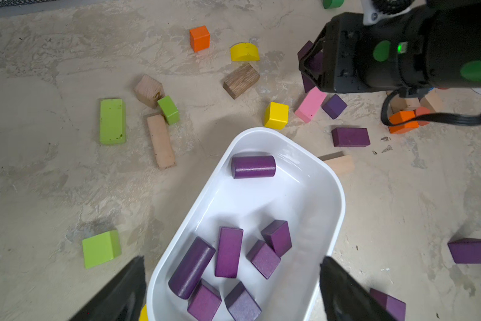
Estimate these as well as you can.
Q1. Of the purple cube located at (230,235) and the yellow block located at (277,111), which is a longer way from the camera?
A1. The yellow block.

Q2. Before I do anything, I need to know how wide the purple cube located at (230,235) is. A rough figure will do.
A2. 3cm.

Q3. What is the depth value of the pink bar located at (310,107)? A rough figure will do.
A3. 35cm.

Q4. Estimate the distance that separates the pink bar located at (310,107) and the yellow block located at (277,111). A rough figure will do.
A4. 7cm.

